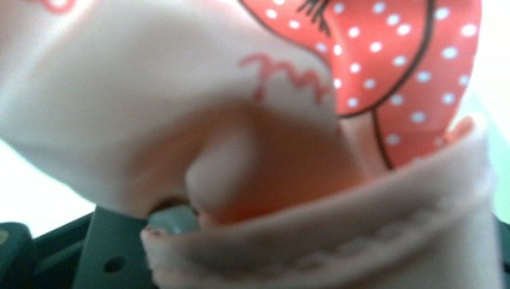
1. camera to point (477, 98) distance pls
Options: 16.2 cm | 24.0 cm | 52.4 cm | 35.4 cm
24.0 cm
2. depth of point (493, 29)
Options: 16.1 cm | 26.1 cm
26.1 cm
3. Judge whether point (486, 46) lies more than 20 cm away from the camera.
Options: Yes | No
Yes
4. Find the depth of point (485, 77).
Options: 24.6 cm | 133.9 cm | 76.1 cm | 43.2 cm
24.6 cm
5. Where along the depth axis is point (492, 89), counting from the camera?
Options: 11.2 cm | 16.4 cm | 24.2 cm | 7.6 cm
24.2 cm
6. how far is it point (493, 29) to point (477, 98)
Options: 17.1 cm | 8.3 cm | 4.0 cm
8.3 cm
